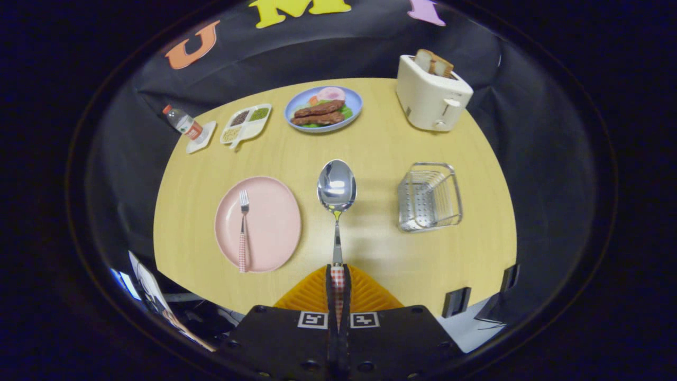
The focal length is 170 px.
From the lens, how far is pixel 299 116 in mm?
362

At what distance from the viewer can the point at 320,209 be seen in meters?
0.312

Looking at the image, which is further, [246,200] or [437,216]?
[246,200]

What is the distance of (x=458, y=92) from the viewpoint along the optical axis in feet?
0.699

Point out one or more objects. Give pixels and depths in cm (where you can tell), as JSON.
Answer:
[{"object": "pink plate", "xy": [270, 222], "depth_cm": 30.2}, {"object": "wooden table", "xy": [370, 143], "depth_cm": 35.5}, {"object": "wire cutlery holder", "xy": [428, 197]}, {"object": "shiny metal spoon", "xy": [337, 189], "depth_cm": 16.6}]

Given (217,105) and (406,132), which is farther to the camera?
(217,105)

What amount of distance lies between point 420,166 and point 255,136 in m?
0.415

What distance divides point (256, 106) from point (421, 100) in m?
0.474

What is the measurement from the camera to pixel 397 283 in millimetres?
252

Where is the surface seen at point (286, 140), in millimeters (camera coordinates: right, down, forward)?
(-135, -145, 374)

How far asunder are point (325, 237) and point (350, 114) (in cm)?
32.3

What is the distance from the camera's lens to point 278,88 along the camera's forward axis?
0.477m

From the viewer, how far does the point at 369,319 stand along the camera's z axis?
5.8cm

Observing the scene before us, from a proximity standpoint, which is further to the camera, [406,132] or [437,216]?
[406,132]

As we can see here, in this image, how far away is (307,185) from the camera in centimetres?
33.0

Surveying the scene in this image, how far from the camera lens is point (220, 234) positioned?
27.7 cm

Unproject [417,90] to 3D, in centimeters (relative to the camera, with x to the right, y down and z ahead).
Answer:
(15.2, -24.5, 26.3)

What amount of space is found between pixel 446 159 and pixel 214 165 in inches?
23.44
